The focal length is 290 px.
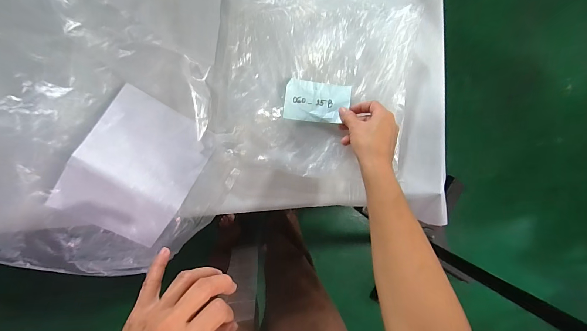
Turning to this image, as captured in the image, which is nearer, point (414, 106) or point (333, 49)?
point (333, 49)

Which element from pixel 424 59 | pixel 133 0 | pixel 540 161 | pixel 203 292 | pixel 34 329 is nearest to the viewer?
pixel 203 292

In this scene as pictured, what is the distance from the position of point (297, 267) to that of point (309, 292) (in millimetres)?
108

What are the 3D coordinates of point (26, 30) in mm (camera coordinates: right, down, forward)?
(-327, -165, 356)

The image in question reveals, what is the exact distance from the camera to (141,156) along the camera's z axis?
41.3 centimetres

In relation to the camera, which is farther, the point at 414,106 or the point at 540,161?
the point at 540,161

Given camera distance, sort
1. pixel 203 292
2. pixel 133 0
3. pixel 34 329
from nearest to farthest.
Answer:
1. pixel 203 292
2. pixel 133 0
3. pixel 34 329

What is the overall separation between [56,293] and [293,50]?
1503 millimetres

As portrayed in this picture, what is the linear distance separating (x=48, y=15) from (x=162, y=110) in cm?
16.5

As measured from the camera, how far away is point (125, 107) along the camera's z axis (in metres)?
0.40

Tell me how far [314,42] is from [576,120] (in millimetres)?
1630

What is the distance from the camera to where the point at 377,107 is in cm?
41.3

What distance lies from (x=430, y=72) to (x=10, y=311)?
1.67 meters

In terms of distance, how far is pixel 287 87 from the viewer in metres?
0.44

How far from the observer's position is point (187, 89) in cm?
41.5

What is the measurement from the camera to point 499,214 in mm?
1550

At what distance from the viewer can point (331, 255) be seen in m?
1.22

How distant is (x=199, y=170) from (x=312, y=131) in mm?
182

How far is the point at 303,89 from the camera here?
0.45 m

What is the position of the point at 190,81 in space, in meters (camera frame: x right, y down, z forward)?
(-0.146, -0.119, 0.413)

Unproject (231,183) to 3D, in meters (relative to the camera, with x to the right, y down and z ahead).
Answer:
(-0.093, 0.027, 0.441)

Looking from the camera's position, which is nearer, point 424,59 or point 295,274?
point 424,59

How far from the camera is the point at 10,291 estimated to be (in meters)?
1.15
